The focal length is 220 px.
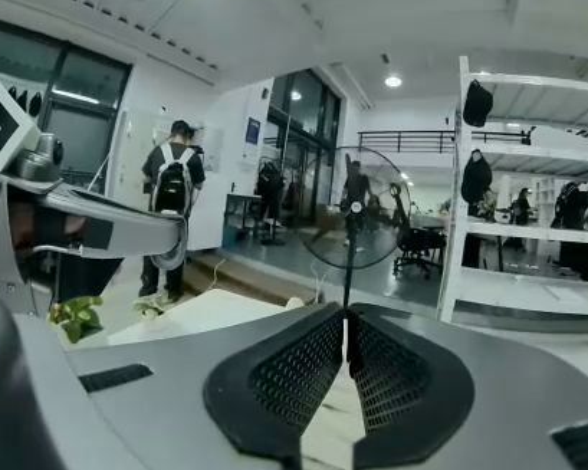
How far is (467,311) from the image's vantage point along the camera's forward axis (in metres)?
1.403

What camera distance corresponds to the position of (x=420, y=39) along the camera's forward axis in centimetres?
122.8

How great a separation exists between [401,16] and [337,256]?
224.1 cm

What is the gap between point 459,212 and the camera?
88.7 centimetres

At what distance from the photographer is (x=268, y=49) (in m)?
2.171

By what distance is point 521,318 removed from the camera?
1107 mm

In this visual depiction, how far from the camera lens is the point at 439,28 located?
1086 mm

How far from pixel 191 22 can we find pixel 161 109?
1.064m

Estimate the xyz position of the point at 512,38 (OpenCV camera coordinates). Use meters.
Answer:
(1.742, -1.618, 0.752)

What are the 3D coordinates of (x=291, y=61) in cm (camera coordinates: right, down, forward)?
(-13.3, -204.9, 213.2)

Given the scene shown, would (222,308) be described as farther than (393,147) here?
No

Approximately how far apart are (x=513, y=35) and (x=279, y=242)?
4027mm

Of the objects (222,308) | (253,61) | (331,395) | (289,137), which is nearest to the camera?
(331,395)

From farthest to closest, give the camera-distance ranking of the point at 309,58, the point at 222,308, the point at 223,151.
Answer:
the point at 223,151
the point at 309,58
the point at 222,308

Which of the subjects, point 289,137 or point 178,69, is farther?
point 289,137

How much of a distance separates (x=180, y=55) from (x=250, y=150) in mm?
1906

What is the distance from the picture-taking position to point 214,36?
199.8 cm

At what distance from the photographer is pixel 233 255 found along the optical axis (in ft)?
9.561

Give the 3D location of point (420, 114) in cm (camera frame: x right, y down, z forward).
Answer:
(403.2, -393.0, 558.0)

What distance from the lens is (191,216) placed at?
2747 millimetres

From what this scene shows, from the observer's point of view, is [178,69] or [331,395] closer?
[331,395]

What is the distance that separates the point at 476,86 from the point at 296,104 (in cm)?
501.2

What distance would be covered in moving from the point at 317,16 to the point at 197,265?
3.085 metres
